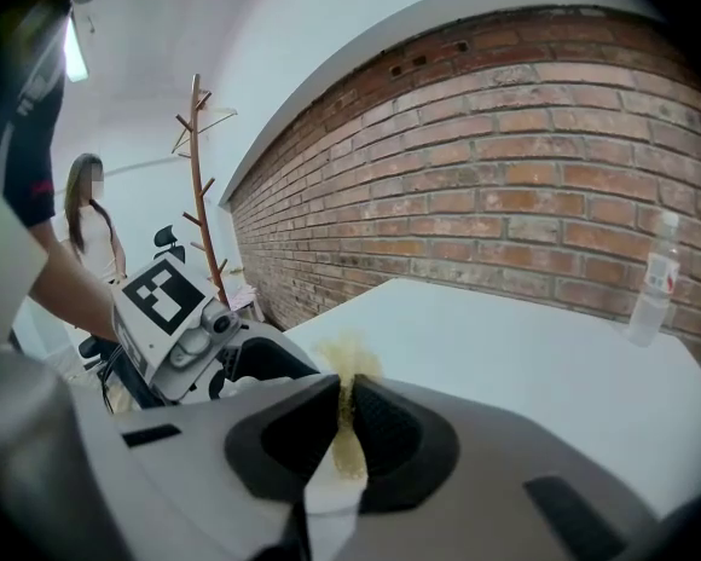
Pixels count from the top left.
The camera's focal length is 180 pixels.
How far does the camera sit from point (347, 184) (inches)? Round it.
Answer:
24 in.
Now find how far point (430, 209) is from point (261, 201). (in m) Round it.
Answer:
1.23 m.
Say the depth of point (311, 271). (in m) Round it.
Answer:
0.96 m.
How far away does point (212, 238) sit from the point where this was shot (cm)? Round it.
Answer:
203 cm.
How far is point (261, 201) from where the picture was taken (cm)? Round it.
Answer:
122 cm.
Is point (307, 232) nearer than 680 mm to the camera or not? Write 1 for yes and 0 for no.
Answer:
0
